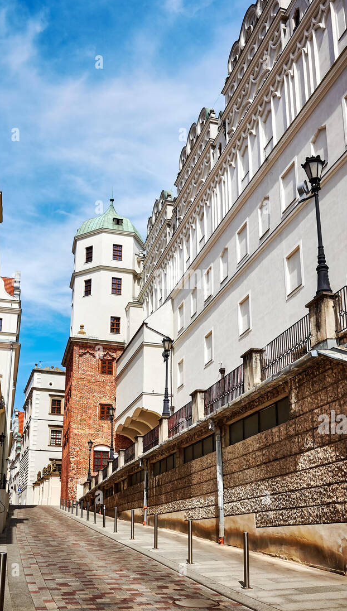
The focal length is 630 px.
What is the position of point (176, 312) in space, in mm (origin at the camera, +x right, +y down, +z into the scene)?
(134, 348, 33033)

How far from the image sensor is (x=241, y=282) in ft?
78.7

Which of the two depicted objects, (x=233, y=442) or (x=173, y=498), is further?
(x=173, y=498)

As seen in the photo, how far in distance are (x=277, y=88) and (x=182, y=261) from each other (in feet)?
40.0

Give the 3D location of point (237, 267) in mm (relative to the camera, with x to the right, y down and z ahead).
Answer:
(2466, -1464, 24435)

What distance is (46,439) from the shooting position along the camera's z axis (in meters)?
58.7

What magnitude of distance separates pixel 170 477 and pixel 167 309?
1249cm

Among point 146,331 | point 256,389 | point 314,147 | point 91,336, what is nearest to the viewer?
point 256,389

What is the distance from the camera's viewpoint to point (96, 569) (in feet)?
38.8

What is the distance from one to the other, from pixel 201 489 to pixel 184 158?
19.9 meters

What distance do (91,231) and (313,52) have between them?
3458cm

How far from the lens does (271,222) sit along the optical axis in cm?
2163

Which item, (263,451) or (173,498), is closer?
(263,451)

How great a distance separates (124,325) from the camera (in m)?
48.7

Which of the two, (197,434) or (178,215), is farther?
(178,215)

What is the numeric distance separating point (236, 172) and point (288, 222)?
6160mm

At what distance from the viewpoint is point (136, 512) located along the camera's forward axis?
27.1 metres

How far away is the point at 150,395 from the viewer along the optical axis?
33516 millimetres

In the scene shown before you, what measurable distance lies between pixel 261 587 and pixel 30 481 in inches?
2031

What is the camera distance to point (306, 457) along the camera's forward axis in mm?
12457

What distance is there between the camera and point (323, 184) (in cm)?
1831

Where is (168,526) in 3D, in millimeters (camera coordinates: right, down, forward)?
(-185, 7792, 22371)

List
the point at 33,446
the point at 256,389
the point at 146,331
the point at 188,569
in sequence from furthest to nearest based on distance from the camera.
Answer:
the point at 33,446 > the point at 146,331 > the point at 256,389 > the point at 188,569
